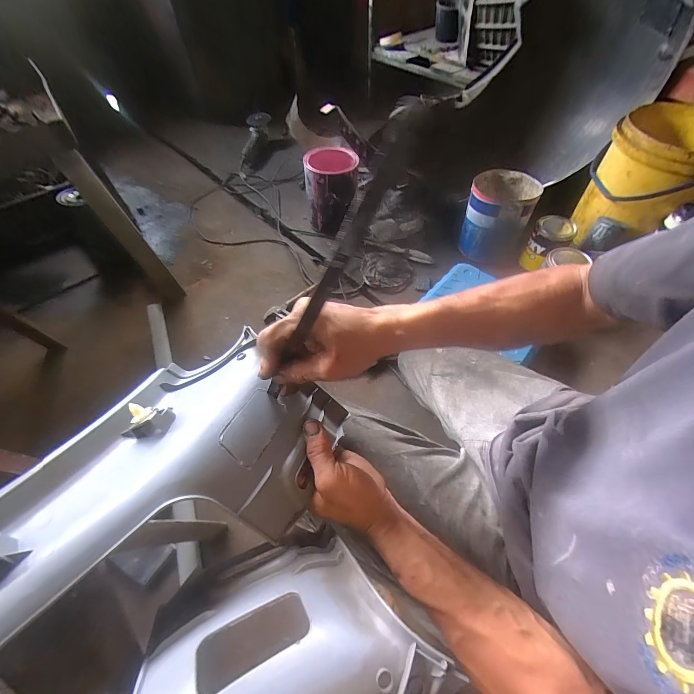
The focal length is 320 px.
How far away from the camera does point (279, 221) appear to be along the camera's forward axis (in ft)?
3.460

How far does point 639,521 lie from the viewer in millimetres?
196

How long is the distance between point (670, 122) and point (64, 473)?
4.353 feet

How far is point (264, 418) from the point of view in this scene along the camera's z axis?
29.2 centimetres

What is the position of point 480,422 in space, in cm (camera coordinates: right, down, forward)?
(19.1, 10.8, 46.2)

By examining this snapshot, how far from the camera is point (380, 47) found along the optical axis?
1.192m

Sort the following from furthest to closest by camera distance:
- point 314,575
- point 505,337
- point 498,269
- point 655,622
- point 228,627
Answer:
point 498,269 → point 505,337 → point 314,575 → point 228,627 → point 655,622

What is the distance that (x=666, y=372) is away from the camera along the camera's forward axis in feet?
0.769

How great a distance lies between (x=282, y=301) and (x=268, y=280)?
9.2cm

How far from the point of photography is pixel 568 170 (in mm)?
992

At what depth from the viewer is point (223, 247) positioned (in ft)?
3.336

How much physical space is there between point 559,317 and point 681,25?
93.4 cm

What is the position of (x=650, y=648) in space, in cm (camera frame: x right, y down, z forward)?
(15.0, 14.9, 15.9)

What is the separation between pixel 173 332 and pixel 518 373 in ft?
2.578

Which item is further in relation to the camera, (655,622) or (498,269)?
(498,269)

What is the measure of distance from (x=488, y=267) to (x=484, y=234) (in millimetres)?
132

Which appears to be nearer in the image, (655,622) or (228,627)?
(655,622)

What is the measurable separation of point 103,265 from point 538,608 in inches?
51.26

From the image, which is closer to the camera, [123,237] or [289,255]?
[123,237]

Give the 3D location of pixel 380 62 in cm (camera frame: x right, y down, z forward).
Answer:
(12.9, -108.7, 123.0)

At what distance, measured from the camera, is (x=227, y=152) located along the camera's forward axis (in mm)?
1295

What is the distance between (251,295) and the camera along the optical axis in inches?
35.60

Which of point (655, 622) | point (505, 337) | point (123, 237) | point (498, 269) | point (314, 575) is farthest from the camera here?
point (498, 269)
